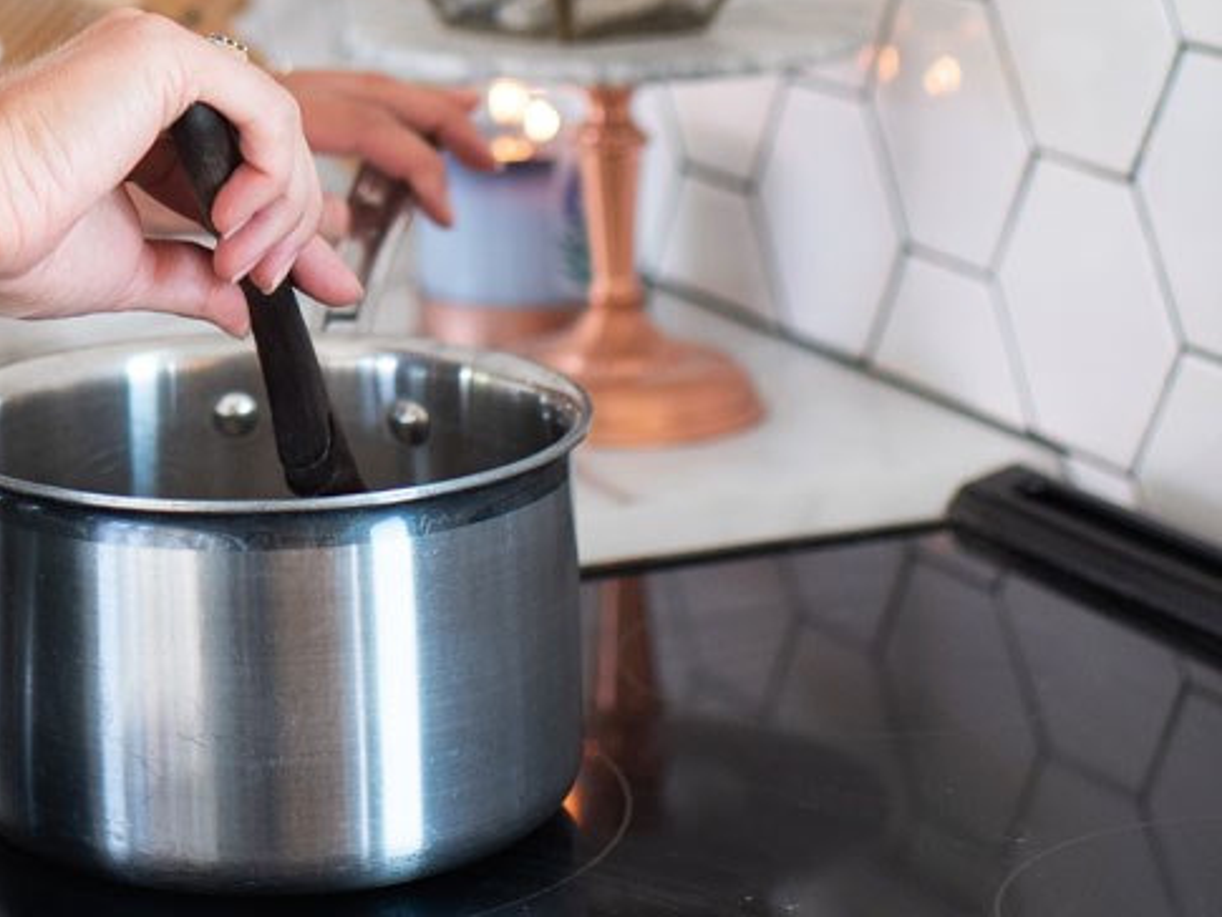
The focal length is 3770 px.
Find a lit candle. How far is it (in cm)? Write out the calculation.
Location: (507, 215)
Edge pixels: (487, 306), (532, 91)
Span in pixels = √((532 - 487)² + (306 - 91)²) = 220 px
Actual span ≈ 9.2 cm
Depth = focal length · actual span / span in pixels = 3770 · 9.2 / 220 = 157.7 cm
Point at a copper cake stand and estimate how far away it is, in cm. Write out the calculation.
Location: (611, 165)
Edge pixels: (605, 44), (651, 442)
Span in pixels = √((651 - 605)² + (442 - 44)²) = 401 px
Actual span ≈ 15.5 cm
Depth = focal length · actual span / span in pixels = 3770 · 15.5 / 401 = 145.7 cm
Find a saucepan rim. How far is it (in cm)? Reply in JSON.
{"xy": [233, 351], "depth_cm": 120.0}
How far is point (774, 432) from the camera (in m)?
1.455
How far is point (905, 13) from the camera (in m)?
1.461
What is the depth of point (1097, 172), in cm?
135.7
